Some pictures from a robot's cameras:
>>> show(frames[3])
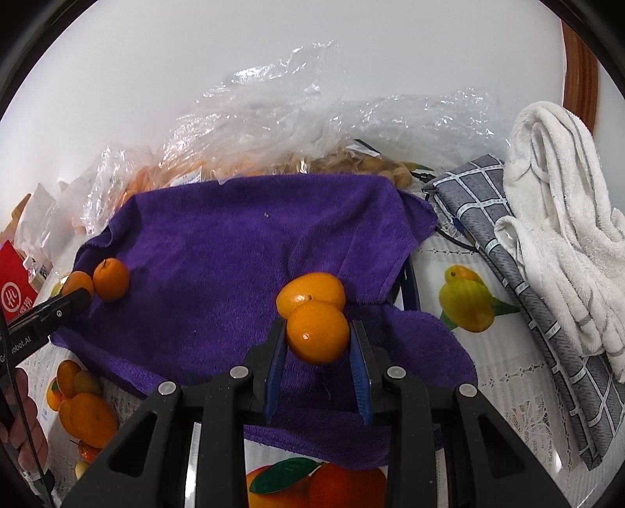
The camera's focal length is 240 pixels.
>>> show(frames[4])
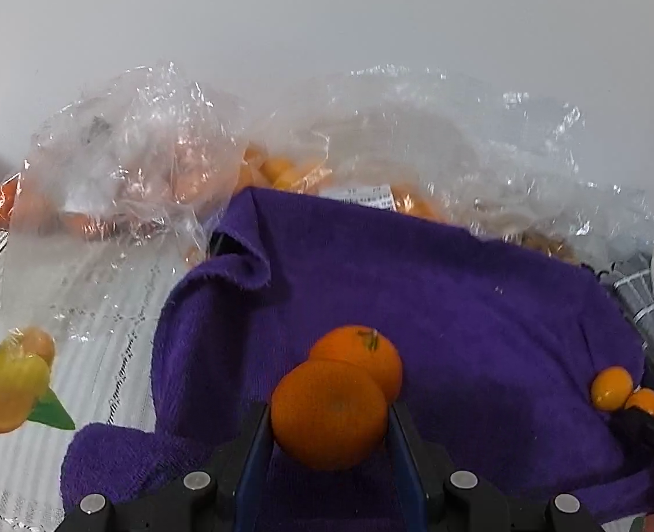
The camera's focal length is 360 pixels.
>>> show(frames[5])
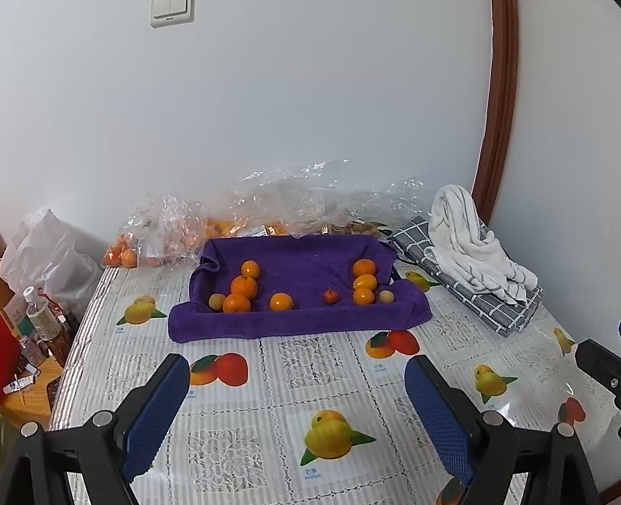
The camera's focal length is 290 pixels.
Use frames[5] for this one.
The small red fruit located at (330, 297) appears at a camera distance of 45 centimeters.
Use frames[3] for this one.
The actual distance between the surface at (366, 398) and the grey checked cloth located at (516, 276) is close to 15 centimeters.
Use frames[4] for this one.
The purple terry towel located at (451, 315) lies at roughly 23 centimeters from the camera.
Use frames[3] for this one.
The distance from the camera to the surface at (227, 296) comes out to 17 centimeters.
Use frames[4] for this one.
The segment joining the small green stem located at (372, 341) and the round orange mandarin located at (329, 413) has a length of 5 centimeters.
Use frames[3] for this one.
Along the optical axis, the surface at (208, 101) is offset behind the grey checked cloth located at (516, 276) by 12 centimeters.
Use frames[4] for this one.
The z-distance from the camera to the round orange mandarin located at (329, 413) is 10 centimeters.
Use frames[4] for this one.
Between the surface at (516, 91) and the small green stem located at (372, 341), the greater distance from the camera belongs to the surface at (516, 91).
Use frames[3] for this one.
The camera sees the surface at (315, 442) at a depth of 9 centimeters.
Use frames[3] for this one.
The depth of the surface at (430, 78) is 23 centimeters.
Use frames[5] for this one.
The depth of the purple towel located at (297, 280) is 50 centimeters.
